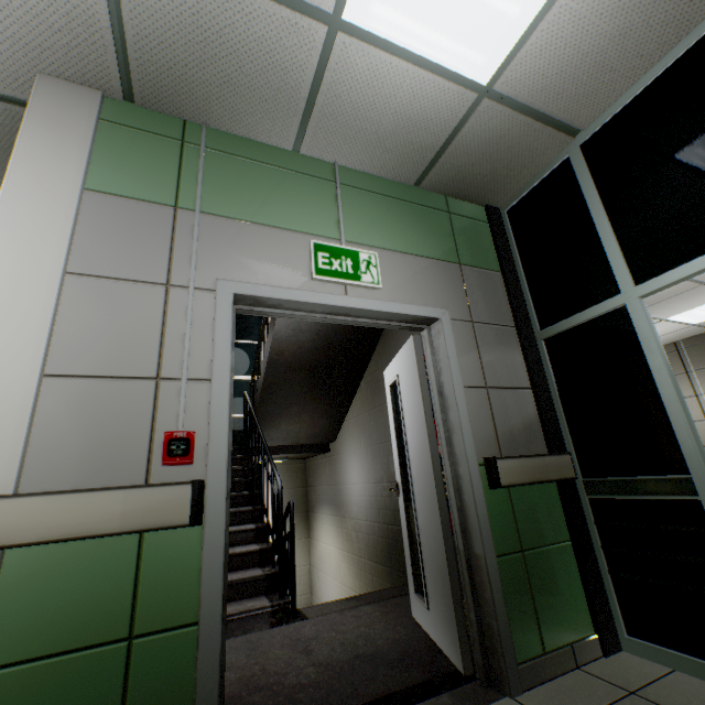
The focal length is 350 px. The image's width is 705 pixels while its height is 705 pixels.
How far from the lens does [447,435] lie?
7.57 feet

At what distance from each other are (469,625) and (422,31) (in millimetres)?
3300

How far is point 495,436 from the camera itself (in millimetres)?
2322

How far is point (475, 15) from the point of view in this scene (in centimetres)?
182

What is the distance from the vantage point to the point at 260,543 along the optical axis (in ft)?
12.3

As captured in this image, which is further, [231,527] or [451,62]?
[231,527]

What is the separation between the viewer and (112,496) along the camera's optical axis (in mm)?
1392

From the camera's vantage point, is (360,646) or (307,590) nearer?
(360,646)

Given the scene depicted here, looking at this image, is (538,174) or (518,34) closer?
(518,34)

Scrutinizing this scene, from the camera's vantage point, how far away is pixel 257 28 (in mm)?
1796

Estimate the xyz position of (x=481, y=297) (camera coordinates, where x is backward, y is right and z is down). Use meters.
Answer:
(-2.74, 1.01, -0.42)

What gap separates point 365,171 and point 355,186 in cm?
19

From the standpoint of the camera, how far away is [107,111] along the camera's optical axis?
2016 mm

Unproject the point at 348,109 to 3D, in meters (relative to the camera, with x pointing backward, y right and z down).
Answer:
(-2.23, -0.02, -1.54)

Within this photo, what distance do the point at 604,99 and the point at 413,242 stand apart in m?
1.49

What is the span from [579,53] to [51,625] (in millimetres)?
3674

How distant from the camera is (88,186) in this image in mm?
1826

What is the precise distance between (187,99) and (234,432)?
6.68 meters

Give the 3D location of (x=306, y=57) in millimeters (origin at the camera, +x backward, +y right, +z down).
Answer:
(-1940, -252, -1622)

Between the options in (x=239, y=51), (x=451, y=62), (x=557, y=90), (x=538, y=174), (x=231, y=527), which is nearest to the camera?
(x=239, y=51)

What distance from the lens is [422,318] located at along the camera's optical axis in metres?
2.44

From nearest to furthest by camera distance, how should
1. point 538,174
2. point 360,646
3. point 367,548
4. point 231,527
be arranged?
point 360,646 < point 538,174 < point 231,527 < point 367,548

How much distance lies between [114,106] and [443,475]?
9.85ft
